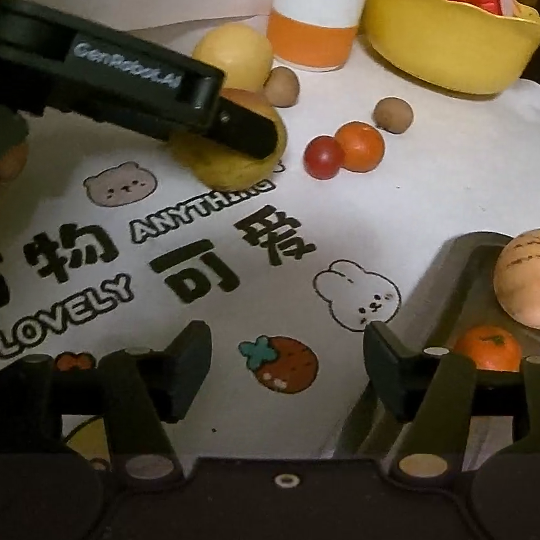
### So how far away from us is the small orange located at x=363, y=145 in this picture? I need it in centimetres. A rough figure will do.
28 cm

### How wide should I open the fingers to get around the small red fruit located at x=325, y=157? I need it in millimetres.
23 mm

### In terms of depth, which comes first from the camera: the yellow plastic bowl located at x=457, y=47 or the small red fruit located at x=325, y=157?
The small red fruit

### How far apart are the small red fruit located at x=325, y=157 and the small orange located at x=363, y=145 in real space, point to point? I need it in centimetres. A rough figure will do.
3 cm

